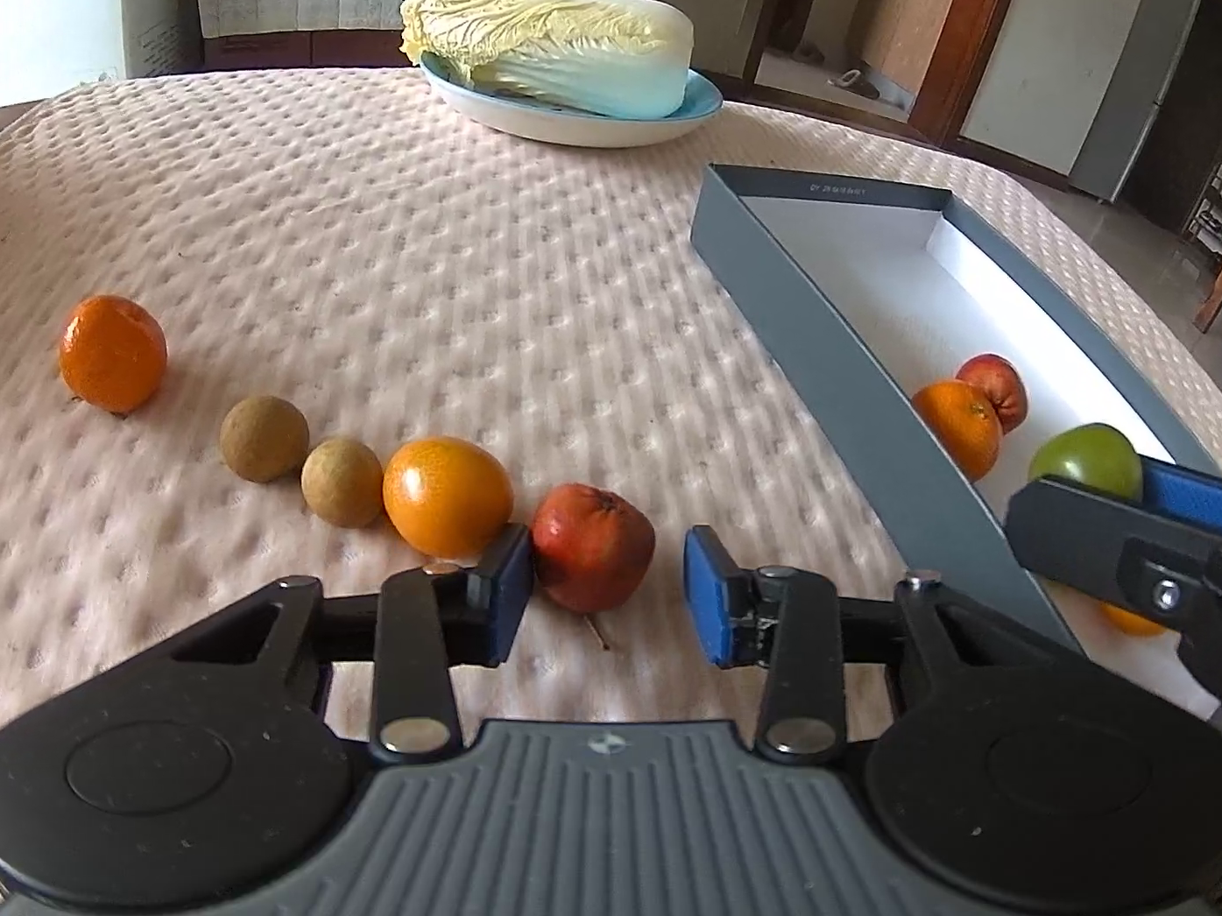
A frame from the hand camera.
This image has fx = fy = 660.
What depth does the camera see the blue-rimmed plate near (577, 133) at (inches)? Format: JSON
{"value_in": 13.8}

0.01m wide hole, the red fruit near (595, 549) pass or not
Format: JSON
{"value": false}

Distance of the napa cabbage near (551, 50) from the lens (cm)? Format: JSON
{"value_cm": 36.4}

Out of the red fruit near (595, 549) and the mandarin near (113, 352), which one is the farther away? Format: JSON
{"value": "mandarin"}

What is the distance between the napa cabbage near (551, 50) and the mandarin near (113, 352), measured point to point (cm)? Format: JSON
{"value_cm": 30.7}

